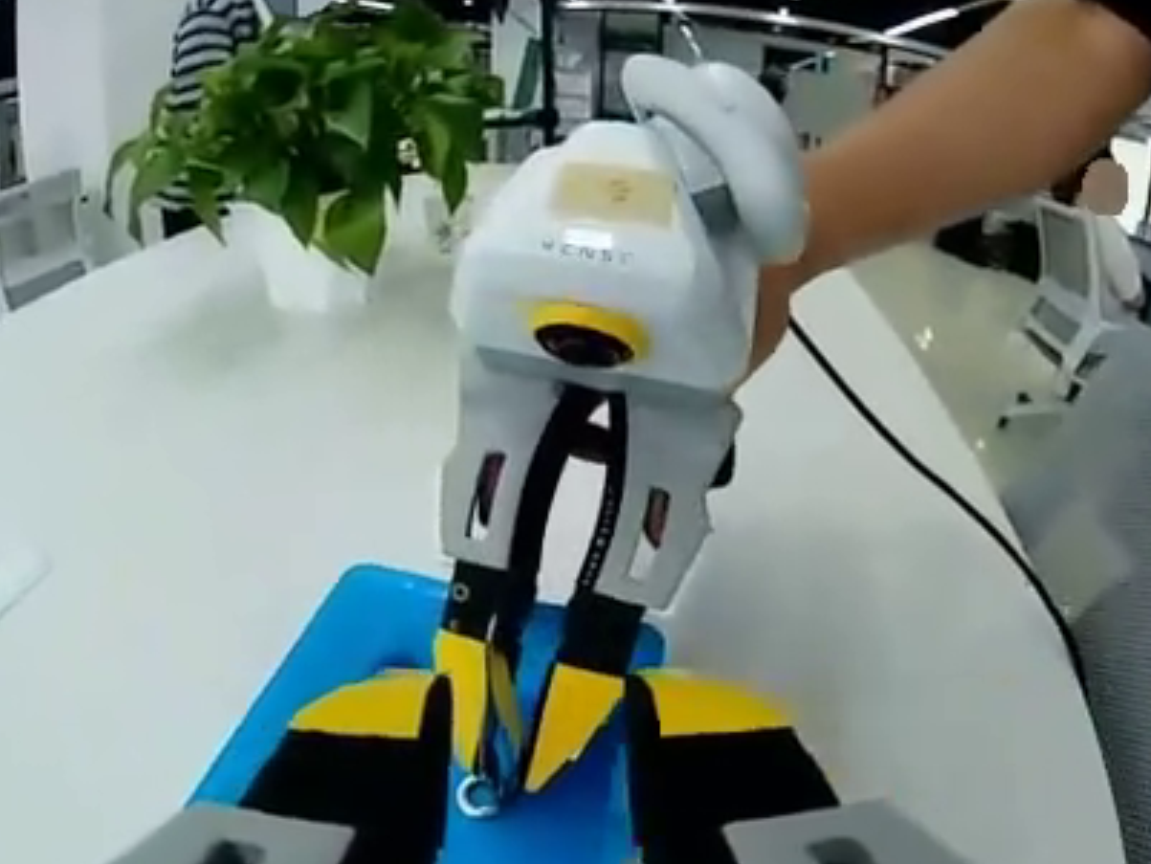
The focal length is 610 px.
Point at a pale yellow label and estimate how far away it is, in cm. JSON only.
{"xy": [589, 190], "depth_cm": 12.1}
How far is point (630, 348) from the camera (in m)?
0.129
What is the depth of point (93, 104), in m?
2.078
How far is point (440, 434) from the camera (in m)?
0.405
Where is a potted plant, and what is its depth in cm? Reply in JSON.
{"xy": [288, 142], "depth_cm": 45.8}
